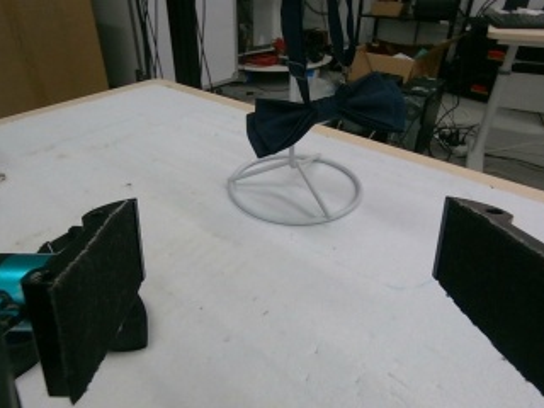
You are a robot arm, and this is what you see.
What distance is point (x=447, y=60) from the camera at?
1. 119 cm 2. 55 cm 3. 257 cm 4. 26 cm

3

Where along the depth axis is point (x=228, y=162), counting from the camera?
1. 22 cm 2. 84 cm 3. 164 cm 4. 43 cm

4

What's the distance to point (x=390, y=303) from the camera position?
1. 26 cm 2. 18 cm

1

